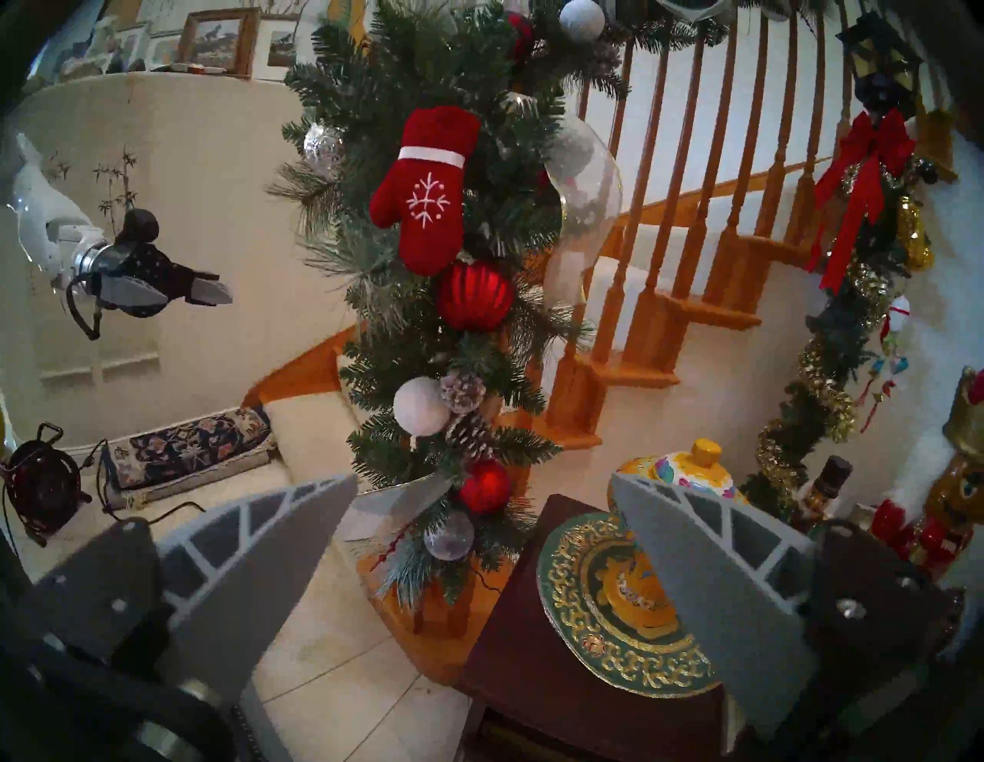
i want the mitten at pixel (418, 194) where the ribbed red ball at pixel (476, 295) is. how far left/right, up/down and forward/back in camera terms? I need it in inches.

right by 2, then down by 2, then forward by 3

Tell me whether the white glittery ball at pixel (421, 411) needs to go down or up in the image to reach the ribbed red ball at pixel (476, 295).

up

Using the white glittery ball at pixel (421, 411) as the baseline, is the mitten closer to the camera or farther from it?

closer

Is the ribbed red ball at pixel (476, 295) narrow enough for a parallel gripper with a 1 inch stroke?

no

